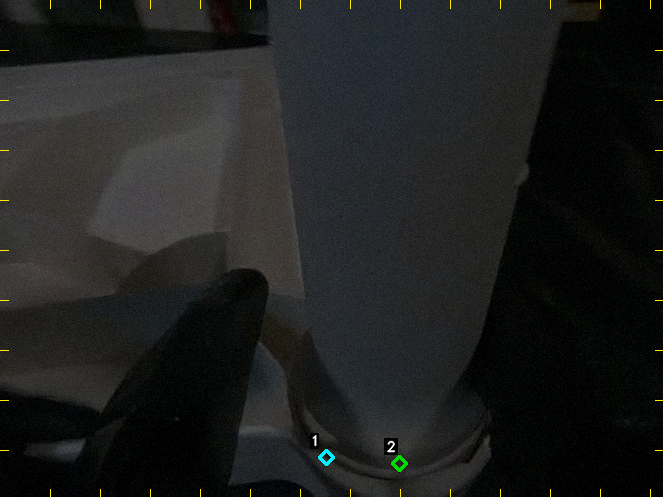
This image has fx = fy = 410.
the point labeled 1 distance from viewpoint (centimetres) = 9.4
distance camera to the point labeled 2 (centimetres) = 9.1
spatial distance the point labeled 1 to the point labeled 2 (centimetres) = 1.7
